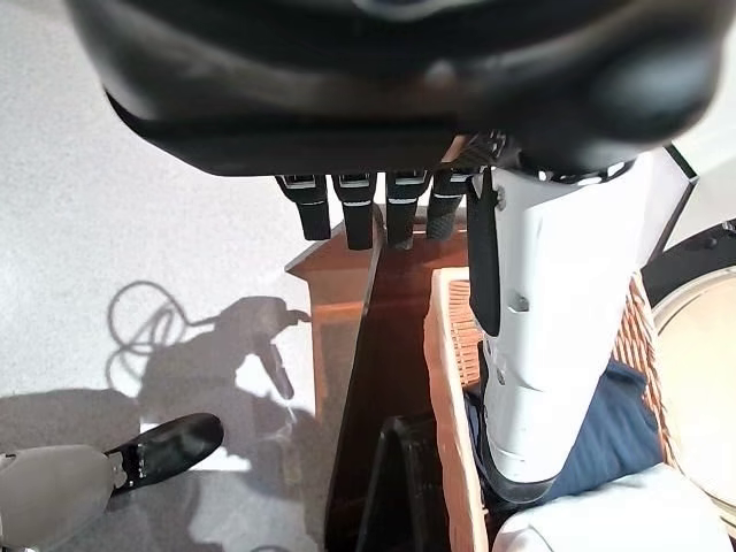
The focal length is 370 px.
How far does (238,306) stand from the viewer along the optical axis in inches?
22.87

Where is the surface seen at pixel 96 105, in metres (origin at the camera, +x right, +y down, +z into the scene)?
(-0.444, -0.259, 0.591)

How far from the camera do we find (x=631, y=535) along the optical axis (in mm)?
246

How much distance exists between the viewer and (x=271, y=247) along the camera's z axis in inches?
25.14

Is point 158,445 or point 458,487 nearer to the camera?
point 458,487

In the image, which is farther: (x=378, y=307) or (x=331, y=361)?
(x=331, y=361)

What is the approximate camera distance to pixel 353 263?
673mm

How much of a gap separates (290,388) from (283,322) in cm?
10.2

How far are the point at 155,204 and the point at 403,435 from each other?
0.519 metres

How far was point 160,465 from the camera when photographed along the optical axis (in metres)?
0.441

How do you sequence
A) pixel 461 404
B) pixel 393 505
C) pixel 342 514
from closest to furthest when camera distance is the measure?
pixel 461 404 → pixel 393 505 → pixel 342 514

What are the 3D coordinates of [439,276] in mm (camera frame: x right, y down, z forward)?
(40, 5, 232)

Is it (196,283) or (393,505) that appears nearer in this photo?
(393,505)

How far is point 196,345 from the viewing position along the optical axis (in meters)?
0.538

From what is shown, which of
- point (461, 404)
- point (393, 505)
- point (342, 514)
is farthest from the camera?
point (342, 514)

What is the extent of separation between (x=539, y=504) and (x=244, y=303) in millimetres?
473

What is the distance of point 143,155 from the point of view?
1.952ft

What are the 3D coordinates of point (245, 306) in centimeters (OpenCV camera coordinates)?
(-20.5, 5.9, 58.5)

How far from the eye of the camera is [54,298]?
0.492 m

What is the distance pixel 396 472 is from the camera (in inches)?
11.94

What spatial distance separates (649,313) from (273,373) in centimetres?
48.1

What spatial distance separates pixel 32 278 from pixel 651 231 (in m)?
1.521

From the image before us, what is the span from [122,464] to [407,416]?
35.0 centimetres
